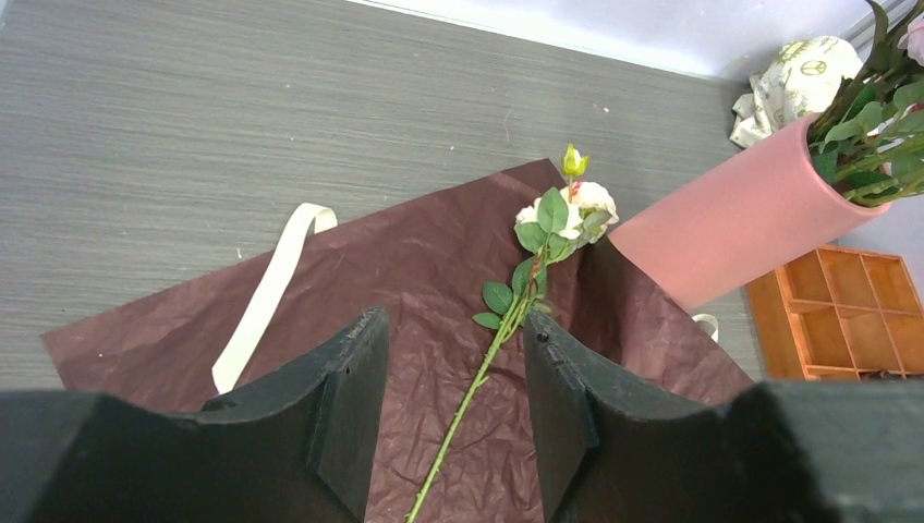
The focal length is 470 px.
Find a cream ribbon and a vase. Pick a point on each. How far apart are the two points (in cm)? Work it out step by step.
Cream ribbon: pixel (229, 365), depth ≈ 40.8 cm
Vase: pixel (758, 211), depth ≈ 35.9 cm
Gap in the image plane ≈ 45.0 cm
Depth gap = 40.8 − 35.9 = 4.9 cm
Total distance = √(gap in the image plane² + depth gap²) = √(45.0² + 4.9²) = 45.3 cm
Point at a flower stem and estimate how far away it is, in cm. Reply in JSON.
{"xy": [508, 320], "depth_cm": 49.6}
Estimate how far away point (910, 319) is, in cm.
66.2
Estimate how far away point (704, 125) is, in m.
0.741
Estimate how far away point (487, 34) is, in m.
0.667
